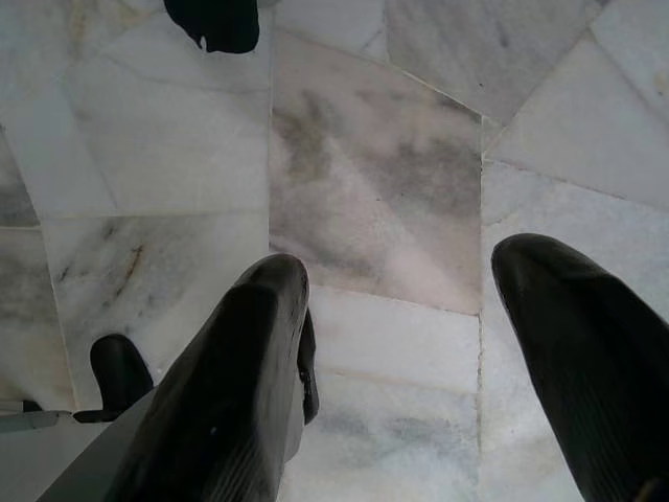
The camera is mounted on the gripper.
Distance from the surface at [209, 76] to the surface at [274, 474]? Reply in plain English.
Close to 68 cm.
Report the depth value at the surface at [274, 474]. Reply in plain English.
Roughly 7 cm from the viewpoint.
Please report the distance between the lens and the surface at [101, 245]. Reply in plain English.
I'd say 65 cm.
